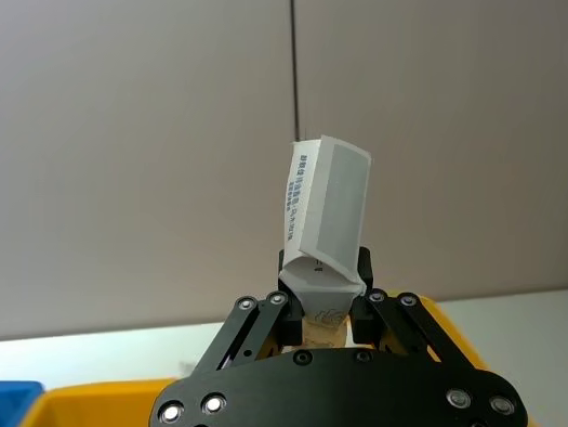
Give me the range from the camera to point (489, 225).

57.8cm

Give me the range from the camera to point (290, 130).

51.0cm

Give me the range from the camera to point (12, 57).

46.0cm

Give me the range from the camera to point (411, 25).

47.1cm

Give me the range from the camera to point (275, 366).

11.9cm

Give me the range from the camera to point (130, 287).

57.9cm

